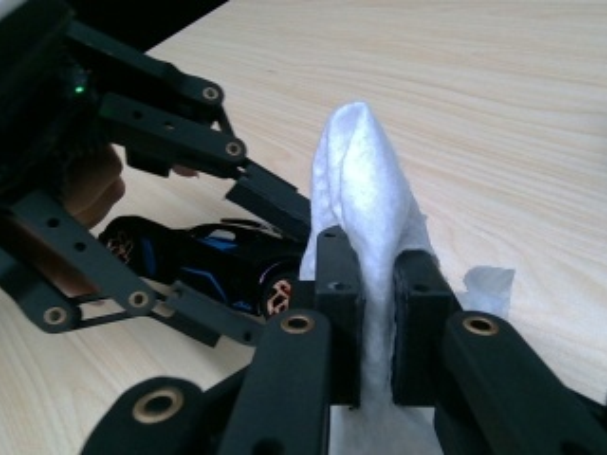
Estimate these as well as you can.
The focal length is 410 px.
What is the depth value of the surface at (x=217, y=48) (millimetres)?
Looks like 477 mm.
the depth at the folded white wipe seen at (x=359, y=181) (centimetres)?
Maybe 9.5 cm.
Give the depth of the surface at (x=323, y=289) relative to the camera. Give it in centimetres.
It's 7.5 cm away.
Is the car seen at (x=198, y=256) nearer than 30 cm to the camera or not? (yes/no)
Yes
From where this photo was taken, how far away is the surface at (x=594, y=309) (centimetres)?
16.5 cm or so.
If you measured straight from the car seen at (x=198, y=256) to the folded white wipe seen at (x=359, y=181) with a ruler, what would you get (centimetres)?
Straight line: 9.6 cm.
